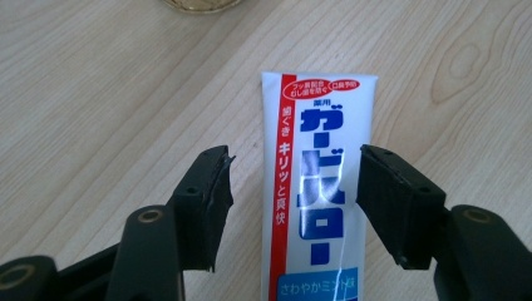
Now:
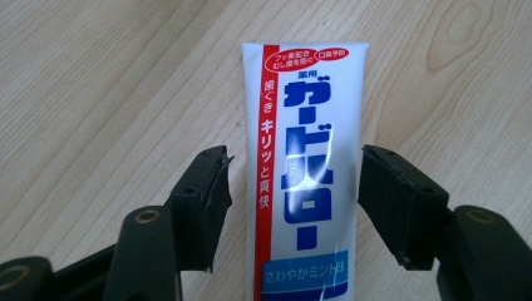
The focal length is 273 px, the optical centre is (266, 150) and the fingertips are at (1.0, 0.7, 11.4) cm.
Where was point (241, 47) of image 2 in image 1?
[261, 75]
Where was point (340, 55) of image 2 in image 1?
[352, 86]
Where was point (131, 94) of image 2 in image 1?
[156, 113]
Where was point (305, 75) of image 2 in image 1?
[320, 103]
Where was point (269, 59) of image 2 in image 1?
[286, 87]
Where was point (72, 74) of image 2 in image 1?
[103, 93]
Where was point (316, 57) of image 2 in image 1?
[330, 87]
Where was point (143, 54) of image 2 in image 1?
[170, 78]
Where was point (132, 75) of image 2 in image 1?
[158, 96]
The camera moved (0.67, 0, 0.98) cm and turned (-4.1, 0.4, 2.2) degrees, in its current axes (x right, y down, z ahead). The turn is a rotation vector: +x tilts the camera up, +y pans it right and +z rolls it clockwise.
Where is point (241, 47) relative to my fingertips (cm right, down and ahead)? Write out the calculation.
Same point in image 1: (261, 75)
Lens distortion: small
With the camera's turn undone = (261, 75) rotated by (4.1, -0.4, -2.2) degrees = (256, 54)
Disparity in x = 256 - 241 = 15 px
Pixels from centre = 256 - 266 = -10 px
Depth = (focal length * move right - pixels from centre * move ahead) / disparity = (273 * 0.67 - (-10) * 0.98) / 15 = (182.91 - (-9.8)) / 15 = 192.71 / 15 = 12.8 cm
Right of the camera = (x - centre x) * depth / focal length = (241 - 266) * 12.8 / 273 = -1.2 cm
Down from the camera = (y - centre y) * depth / focal length = (47 - 150) * 12.8 / 273 = -4.8 cm
From the fingertips = (right, down, depth) - fingertips = (-1.2, -4.8, 12.8) - (1.0, 0.7, 11.4) = (-2.2, -5.5, 1.4) cm
Would closing now pinch that exact spot? no
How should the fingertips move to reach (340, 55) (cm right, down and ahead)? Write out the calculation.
Same point in image 1: (352, 86)
Lens distortion: small
With the camera's turn undone = (352, 86) rotated by (4.1, -0.4, -2.2) degrees = (349, 62)
Disparity in x = 349 - 340 = 9 px, too small to triangulate
Estimated depth ~ 12.5 cm
Right of the camera = (x - centre x) * depth / focal length = (340 - 266) * 12.5 / 273 = 3.4 cm
Down from the camera = (y - centre y) * depth / focal length = (55 - 150) * 12.5 / 273 = -4.3 cm
From the fingertips = (right, down, depth) - fingertips = (3.4, -4.3, 12.5) - (1.0, 0.7, 11.4) = (2.4, -5.0, 1.1) cm
Would closing now pinch that exact spot? no
